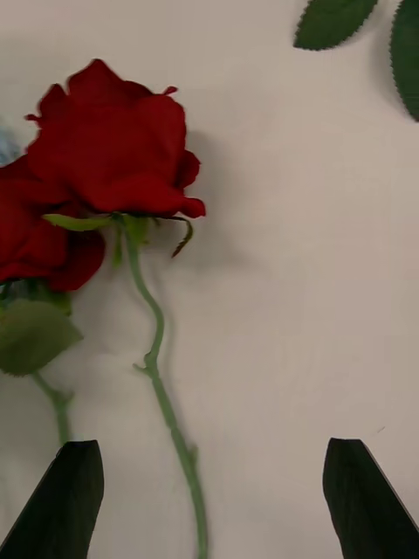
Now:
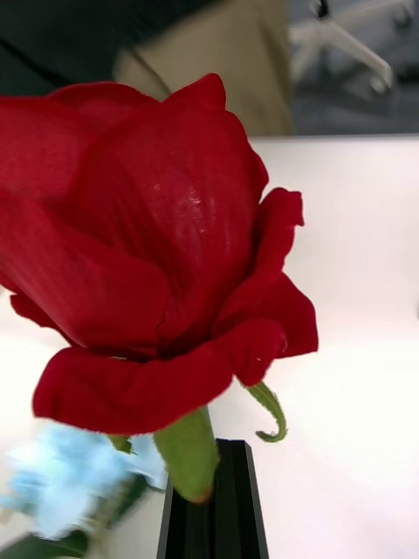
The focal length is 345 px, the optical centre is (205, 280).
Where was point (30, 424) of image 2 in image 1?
out of view
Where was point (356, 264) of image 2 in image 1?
out of view
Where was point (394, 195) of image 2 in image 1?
out of view
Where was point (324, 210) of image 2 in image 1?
out of view
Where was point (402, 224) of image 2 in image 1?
out of view
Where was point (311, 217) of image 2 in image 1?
out of view
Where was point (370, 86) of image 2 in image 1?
out of view
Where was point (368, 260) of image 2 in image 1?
out of view
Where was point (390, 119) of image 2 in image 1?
out of view
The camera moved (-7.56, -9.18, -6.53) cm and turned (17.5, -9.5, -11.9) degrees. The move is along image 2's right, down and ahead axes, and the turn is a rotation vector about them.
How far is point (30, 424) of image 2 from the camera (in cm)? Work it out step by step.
In image 1: out of view, so can't triangulate
Depth by eye ≈ 37.6 cm
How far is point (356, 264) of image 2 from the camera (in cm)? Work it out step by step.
In image 1: out of view, so can't triangulate
Depth by eye ≈ 31.9 cm
